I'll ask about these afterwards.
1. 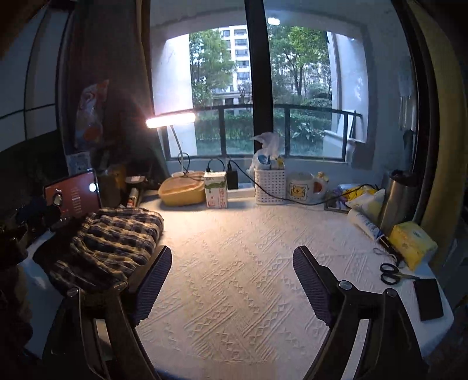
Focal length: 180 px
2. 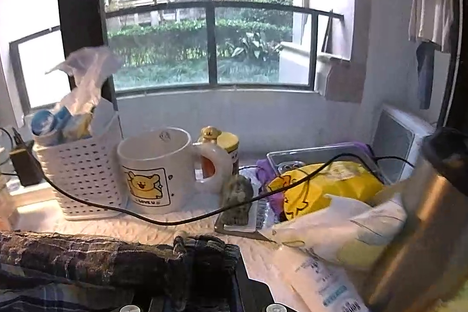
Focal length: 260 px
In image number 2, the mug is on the left.
